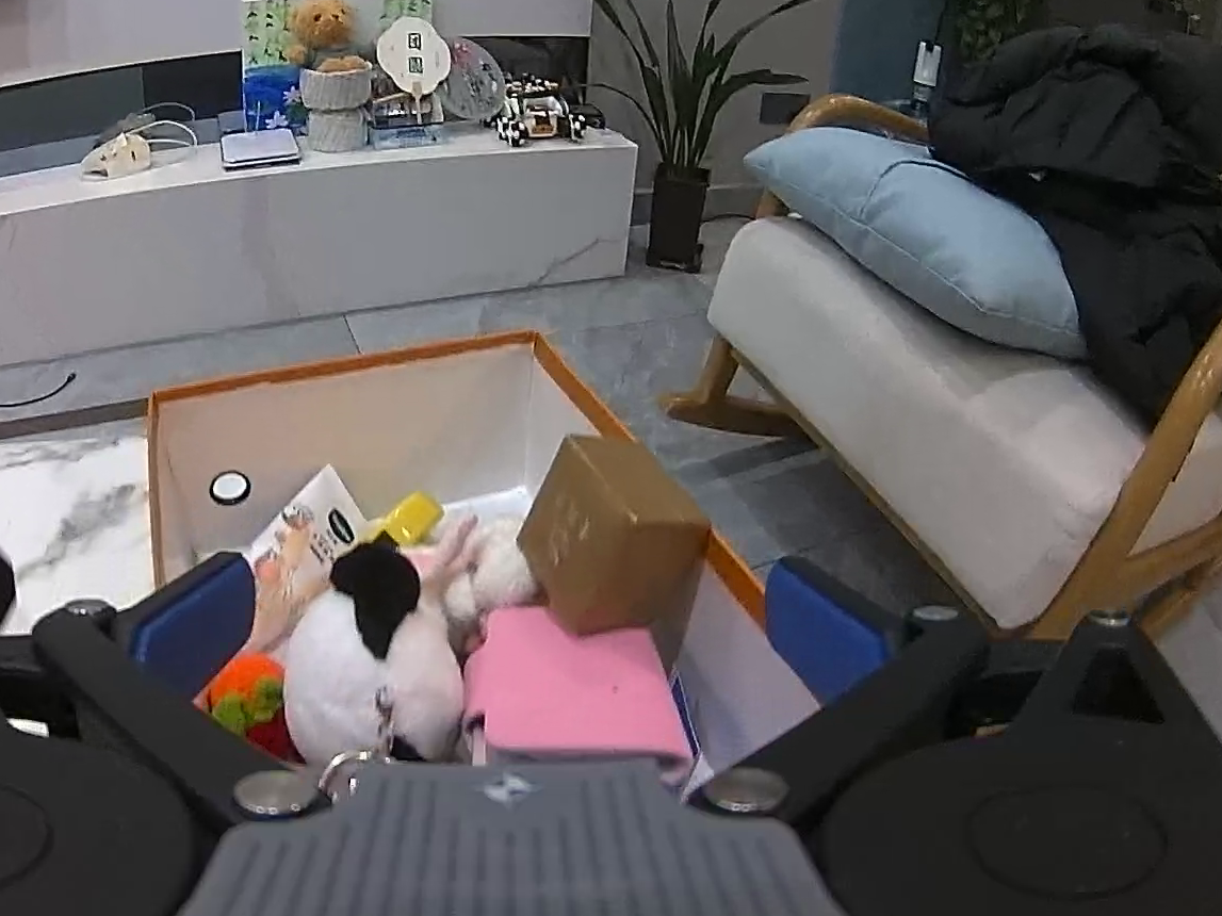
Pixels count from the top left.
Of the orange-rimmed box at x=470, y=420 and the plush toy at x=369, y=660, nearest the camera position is the plush toy.
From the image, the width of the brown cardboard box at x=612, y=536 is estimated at 7.3 cm.
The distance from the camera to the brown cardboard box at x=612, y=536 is 28.5 cm.
